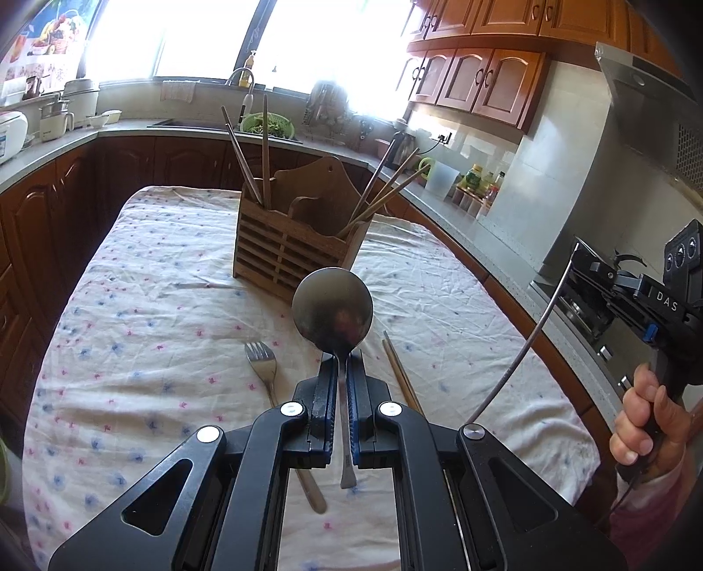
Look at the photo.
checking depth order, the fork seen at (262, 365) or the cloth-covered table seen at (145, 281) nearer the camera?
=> Going with the fork.
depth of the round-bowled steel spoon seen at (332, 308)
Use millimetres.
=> Maybe 109 millimetres.
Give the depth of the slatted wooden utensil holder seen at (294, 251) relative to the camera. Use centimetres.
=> About 30.4 centimetres from the camera.
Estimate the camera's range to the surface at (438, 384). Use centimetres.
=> About 31.3 centimetres.
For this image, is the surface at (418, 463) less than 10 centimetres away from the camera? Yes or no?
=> Yes.
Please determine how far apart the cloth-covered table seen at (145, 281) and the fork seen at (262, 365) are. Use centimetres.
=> Approximately 19.8 centimetres.
